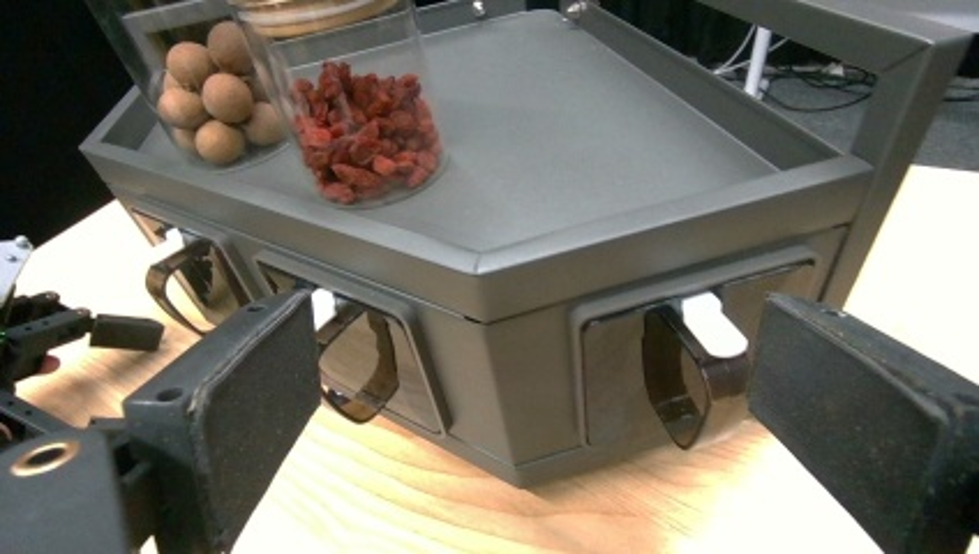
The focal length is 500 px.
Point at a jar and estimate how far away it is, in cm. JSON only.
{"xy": [338, 54], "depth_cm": 17.1}
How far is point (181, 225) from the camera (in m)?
0.233
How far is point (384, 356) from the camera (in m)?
0.200
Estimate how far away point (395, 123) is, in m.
0.194
